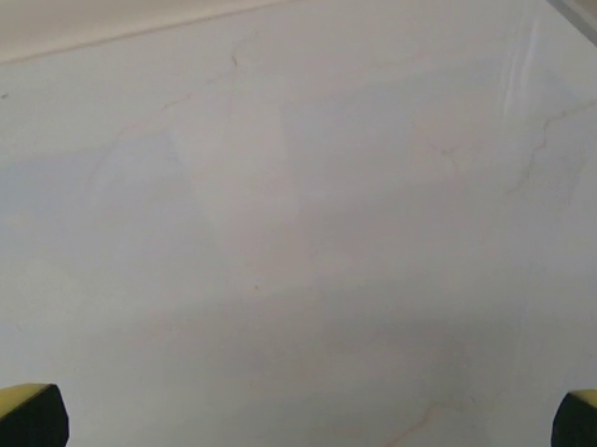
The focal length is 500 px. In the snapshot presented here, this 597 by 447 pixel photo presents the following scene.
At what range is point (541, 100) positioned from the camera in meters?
0.302

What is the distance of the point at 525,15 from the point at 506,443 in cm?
31.4

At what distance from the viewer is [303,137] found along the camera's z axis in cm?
31.1

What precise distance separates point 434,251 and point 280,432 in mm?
110

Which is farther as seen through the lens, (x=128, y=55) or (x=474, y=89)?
(x=128, y=55)

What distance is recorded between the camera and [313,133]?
313 mm

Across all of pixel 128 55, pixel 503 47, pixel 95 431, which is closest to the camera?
pixel 95 431

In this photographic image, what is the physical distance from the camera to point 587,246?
0.229 metres

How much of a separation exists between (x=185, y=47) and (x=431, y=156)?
0.769ft

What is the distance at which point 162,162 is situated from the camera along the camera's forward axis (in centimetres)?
31.5

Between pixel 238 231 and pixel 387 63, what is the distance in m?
0.172

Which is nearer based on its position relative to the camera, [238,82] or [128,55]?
[238,82]

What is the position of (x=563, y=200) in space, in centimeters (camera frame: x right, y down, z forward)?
(13.4, -1.1, 24.9)

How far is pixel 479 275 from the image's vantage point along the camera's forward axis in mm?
227

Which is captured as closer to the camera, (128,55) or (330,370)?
(330,370)

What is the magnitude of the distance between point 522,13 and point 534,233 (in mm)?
215

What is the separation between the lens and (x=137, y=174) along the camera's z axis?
0.311m

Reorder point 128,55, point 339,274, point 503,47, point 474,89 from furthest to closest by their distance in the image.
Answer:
point 128,55 > point 503,47 > point 474,89 > point 339,274

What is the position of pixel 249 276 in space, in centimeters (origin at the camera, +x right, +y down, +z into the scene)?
(-2.4, 2.6, 24.7)

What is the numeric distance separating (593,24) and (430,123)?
20.0 cm

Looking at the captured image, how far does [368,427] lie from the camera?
0.624 ft

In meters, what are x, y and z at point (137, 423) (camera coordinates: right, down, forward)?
(-0.067, 0.083, 0.204)

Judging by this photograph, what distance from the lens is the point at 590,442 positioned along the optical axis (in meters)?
0.081
